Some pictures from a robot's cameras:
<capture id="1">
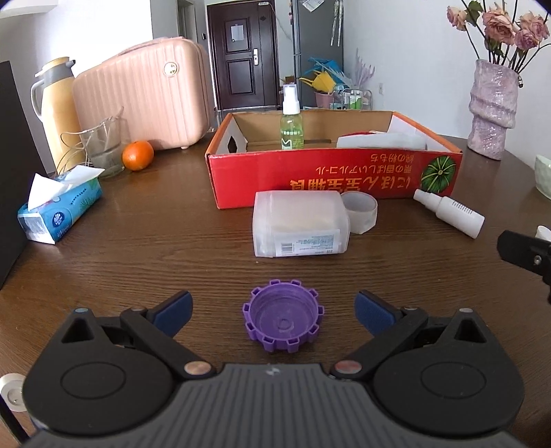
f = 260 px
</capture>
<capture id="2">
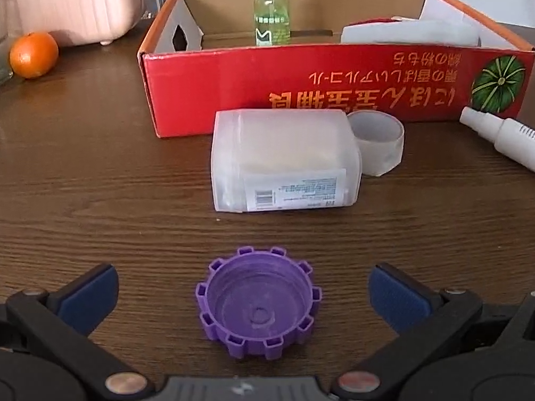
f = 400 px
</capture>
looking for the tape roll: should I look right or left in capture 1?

right

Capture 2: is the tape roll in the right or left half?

right

